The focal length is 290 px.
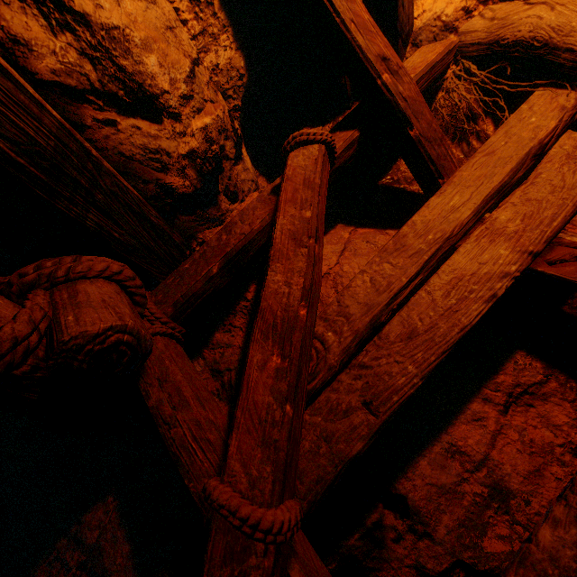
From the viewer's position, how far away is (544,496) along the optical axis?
1.13 meters

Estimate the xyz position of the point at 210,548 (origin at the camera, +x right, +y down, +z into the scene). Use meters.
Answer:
(-0.20, 0.67, 0.75)

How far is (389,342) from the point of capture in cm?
118

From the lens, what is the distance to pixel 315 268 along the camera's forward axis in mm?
1121

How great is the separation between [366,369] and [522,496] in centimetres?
79

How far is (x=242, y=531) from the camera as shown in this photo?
2.37ft

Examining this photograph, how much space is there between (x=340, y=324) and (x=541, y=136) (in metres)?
1.36

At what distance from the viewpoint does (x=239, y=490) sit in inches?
31.1

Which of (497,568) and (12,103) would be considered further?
(497,568)

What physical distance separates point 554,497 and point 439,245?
108cm

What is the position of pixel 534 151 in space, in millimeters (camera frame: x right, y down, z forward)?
(1193, -663, 1400)

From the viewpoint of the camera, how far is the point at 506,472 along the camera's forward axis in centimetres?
119

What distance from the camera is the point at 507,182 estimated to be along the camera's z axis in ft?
4.52

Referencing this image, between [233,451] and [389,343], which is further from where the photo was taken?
[389,343]

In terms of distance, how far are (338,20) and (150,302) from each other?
1.64 m

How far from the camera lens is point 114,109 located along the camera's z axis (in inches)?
44.0

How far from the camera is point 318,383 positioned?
1210 mm

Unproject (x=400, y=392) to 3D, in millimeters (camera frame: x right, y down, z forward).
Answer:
(424, 393, 1089)

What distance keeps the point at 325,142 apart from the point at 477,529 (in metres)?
1.77

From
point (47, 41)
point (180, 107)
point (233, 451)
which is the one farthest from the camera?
point (180, 107)

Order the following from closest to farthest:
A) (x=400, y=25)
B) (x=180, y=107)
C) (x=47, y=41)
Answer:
1. (x=47, y=41)
2. (x=180, y=107)
3. (x=400, y=25)

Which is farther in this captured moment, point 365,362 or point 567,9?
point 567,9

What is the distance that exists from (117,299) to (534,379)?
6.11ft
